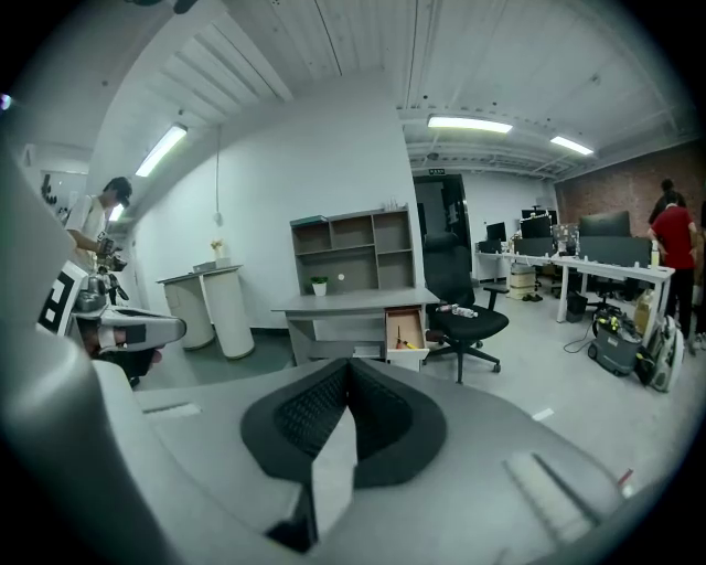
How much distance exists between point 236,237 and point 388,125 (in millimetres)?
1743

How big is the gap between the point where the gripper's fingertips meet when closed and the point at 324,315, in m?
0.88

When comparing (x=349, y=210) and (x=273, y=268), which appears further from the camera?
(x=273, y=268)

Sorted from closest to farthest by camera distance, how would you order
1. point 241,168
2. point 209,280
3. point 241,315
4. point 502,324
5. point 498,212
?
point 502,324
point 209,280
point 241,315
point 241,168
point 498,212

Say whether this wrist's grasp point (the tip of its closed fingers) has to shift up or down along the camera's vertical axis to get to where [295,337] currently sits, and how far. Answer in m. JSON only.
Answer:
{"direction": "down", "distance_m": 0.353}

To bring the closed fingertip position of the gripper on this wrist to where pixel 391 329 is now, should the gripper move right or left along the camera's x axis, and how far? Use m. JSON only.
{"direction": "right", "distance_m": 0.229}

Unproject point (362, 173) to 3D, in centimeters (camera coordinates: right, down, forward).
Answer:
(8.4, -82.0, 118.2)

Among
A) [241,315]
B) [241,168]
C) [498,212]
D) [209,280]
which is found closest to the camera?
[209,280]

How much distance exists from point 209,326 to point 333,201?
71.83 inches

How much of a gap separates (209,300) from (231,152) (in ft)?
5.29

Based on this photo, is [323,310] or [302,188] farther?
[302,188]

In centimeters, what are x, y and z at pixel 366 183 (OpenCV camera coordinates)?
(11.8, -73.5, 118.9)

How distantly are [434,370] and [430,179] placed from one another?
3946 mm

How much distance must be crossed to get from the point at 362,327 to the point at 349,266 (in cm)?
50.9

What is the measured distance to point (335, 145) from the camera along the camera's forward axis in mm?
1173

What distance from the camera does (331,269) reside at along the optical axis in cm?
135.5

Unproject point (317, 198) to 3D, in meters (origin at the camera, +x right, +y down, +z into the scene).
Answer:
(-0.280, -0.659, 1.275)

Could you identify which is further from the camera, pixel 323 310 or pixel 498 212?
pixel 498 212

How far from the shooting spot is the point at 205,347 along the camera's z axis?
1325 millimetres

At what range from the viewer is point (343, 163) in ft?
3.91

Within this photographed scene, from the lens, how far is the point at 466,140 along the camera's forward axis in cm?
199.7

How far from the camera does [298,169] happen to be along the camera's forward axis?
1262mm

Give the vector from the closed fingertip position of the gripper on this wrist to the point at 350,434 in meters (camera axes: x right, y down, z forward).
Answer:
(0.000, 0.759, 0.584)

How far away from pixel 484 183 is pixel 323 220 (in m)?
4.14

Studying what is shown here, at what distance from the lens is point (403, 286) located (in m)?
1.25

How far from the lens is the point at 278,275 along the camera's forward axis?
1.45 metres

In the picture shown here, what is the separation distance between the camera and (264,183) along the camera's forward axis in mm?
1340
